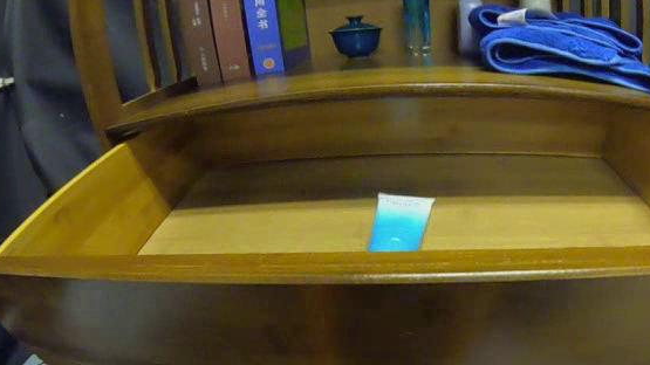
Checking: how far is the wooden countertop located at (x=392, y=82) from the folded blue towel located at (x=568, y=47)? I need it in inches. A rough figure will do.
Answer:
Close to 6 in.
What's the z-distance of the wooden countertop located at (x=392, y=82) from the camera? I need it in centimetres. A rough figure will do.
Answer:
The camera is 27 cm from the wooden countertop located at (x=392, y=82).
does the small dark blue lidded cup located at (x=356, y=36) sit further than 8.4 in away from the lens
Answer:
Yes.
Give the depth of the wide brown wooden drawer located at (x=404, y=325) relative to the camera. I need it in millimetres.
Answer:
The depth is 107 mm.
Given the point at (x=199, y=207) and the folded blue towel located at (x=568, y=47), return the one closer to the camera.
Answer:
The folded blue towel located at (x=568, y=47) is closer.
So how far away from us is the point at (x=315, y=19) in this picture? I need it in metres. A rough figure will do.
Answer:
About 0.57 m.
